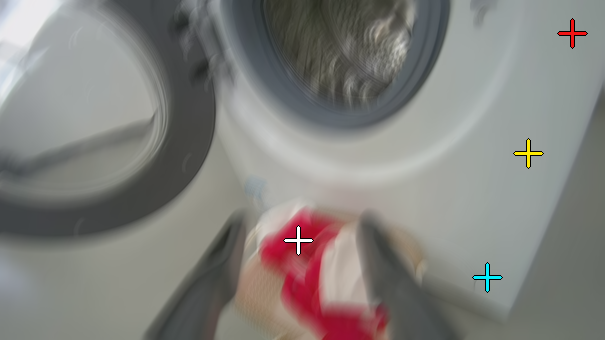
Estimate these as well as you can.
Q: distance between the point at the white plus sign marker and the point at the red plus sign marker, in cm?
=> 41.5 centimeters.
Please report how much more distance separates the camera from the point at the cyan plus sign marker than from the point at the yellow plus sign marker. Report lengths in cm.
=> 11.8 centimeters.
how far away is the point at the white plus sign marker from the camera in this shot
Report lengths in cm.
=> 48.6 centimeters.
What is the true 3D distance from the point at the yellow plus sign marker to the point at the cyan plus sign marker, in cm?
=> 20.9 centimeters.
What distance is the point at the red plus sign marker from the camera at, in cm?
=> 21.1 centimeters.
